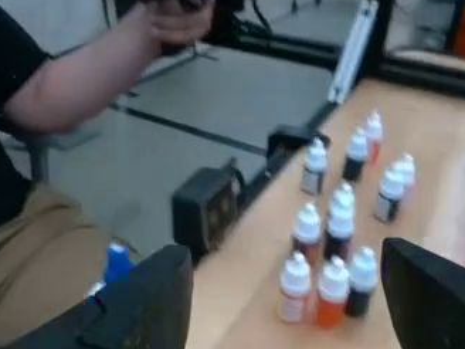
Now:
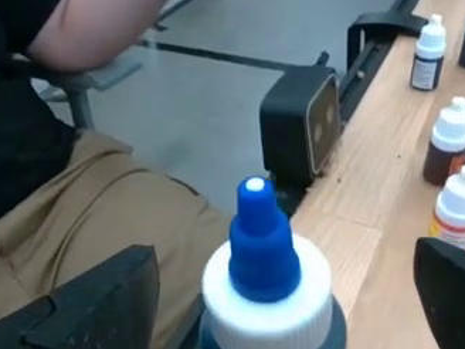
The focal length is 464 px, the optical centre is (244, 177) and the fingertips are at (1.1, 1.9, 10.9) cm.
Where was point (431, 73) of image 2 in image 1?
[314, 181]
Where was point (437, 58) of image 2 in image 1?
[318, 172]
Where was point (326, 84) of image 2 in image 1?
[225, 184]
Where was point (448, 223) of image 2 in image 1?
[288, 293]
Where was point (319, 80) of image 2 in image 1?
[220, 180]
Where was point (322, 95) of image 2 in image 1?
[221, 192]
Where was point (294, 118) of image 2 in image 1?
[195, 206]
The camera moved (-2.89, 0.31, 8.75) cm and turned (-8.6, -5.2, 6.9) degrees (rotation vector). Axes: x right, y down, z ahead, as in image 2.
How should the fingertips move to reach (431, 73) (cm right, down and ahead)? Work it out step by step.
Match in image 1: (314, 181)
Lens distortion: small
With the camera's turn undone = (314, 181) rotated by (8.6, 5.2, -6.9) degrees = (355, 99)
Parallax in x = 355 - 431 = -76 px
Pixels from centre = 355 - 244 = 111 px
Depth = (focal length × move right - pixels from centre × move ahead) / parallax = (464 × (-2.89) - 111 × 8.75) / (-76) = (-1340.96 - 971.25) / (-76) = -2312.21 / (-76) = 30.4 cm
Right of the camera = (x - centre x) × depth / focal length = (431 - 244) × 30.4 / 464 = 12.3 cm
Down from the camera = (y - centre y) × depth / focal length = (73 - 177) × 30.4 / 464 = -6.8 cm
From the fingertips = (right, down, depth) - fingertips = (12.3, -6.8, 30.4) - (1.1, 1.9, 10.9) = (11.2, -8.7, 19.5) cm
Between the fingers? no
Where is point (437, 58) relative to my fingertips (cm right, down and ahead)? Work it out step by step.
Match in image 1: (318, 172)
Lens distortion: small
With the camera's turn undone = (318, 172) rotated by (8.6, 5.2, -6.9) degrees = (358, 89)
Parallax in x = 358 - 437 = -79 px
Pixels from centre = 358 - 244 = 114 px
Depth = (focal length × move right - pixels from centre × move ahead) / parallax = (464 × (-2.89) - 114 × 8.75) / (-79) = (-1340.96 - 997.5) / (-79) = -2338.46 / (-79) = 29.6 cm
Right of the camera = (x - centre x) × depth / focal length = (437 - 244) × 29.6 / 464 = 12.3 cm
Down from the camera = (y - centre y) × depth / focal length = (58 - 177) × 29.6 / 464 = -7.6 cm
From the fingertips = (right, down, depth) - fingertips = (12.3, -7.6, 29.6) - (1.1, 1.9, 10.9) = (11.2, -9.5, 18.7) cm
Between the fingers? no
